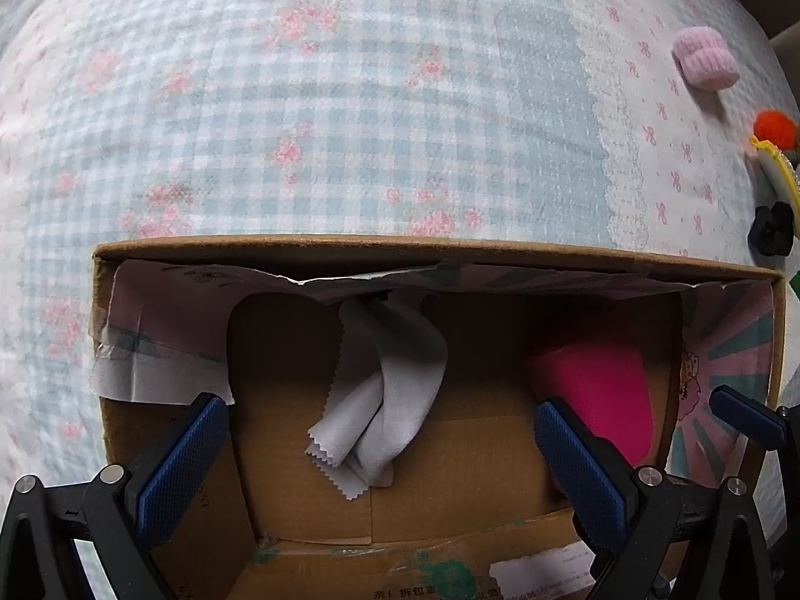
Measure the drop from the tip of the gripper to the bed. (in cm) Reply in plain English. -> To bring its tips level with the bed, the hand must descend 6.3 centimeters.
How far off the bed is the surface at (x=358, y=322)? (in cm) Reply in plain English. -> Relative to the bed, the height of the surface at (x=358, y=322) is 2.3 centimeters.
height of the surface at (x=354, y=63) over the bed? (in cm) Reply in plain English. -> The surface at (x=354, y=63) is 0.0 centimeters above the bed.
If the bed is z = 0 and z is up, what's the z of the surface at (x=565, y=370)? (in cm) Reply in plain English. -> Measured up from the bed, the surface at (x=565, y=370) is at 4.4 centimeters.
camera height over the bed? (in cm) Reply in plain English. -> The lens's height over the bed is 19.2 centimeters.
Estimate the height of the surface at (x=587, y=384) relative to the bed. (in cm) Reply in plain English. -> Measured up from the bed, the surface at (x=587, y=384) is at 4.6 centimeters.
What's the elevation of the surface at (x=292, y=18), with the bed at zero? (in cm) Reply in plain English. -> Measured up from the bed, the surface at (x=292, y=18) is at 0.0 centimeters.
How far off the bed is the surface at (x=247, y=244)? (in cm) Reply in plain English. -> Measured up from the bed, the surface at (x=247, y=244) is at 10.2 centimeters.
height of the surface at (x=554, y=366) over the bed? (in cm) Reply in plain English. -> Measured up from the bed, the surface at (x=554, y=366) is at 4.1 centimeters.
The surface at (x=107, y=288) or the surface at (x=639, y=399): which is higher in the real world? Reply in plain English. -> Of the surface at (x=107, y=288) and the surface at (x=639, y=399), the surface at (x=107, y=288) is higher.
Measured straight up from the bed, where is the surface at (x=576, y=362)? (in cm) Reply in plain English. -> Measured up from the bed, the surface at (x=576, y=362) is at 4.5 centimeters.
